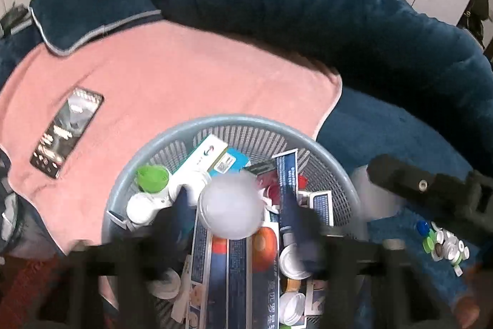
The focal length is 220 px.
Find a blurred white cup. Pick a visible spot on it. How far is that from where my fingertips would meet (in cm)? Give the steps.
Where the fingertips would meet: pixel (238, 191), depth ≈ 13.1 cm
Blurred white cup: pixel (231, 207), depth ≈ 11.4 cm
Forward = object depth - fingertip depth = 11.4 - 13.1 = -1.7 cm
Right of the fingertips ≈ -0.4 cm
Down from the fingertips ≈ 0.5 cm
Distance = √(forward² + right² + down²) = √((-1.7)² + (-0.4)² + 0.5²) = 1.8 cm
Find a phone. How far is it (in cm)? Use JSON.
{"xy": [67, 132], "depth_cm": 25.8}
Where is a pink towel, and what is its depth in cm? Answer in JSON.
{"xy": [169, 75], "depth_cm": 37.3}
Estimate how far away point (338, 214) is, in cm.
22.0
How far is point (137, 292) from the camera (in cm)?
4.8
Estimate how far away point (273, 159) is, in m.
0.236
